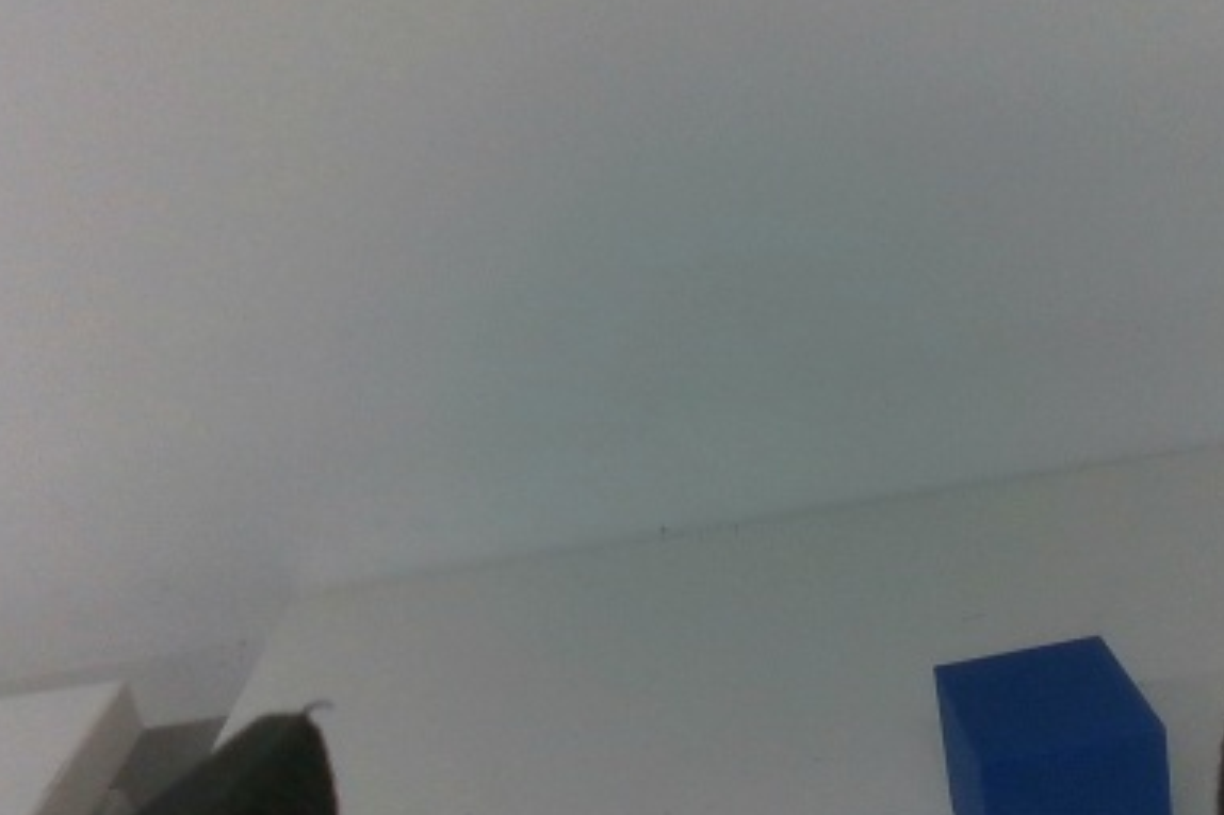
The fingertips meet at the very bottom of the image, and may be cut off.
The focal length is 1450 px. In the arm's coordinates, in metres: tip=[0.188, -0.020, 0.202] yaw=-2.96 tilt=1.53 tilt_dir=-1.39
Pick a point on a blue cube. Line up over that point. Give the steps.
Blue cube: at (1056, 733)
Going straight down, the gripper lands: below the picture
Offset right in the picture ≈ 0.064 m
Offset up in the picture ≈ 0.219 m
Picture right, in the arm's axes = (cos(yaw), sin(yaw)) = (cos(-2.96), sin(-2.96)) = (-0.984, -0.181)
Picture up, in the arm's axes = (-sin(yaw), cos(yaw)) = (0.181, -0.984)
Move = offset right × picture right + offset up × picture up = 0.064 × (-0.984, -0.181) + 0.219 × (0.181, -0.984) = (-0.023, -0.227) m
New position = tip + move = (0.188, -0.020) + (-0.023, -0.227) = (0.165, -0.247) m
Distance to move = √((-0.023)² + (-0.227)²) = 0.228 m
Lined up already (within 0.02 m)? 0.228 ≥ 0.02, so no
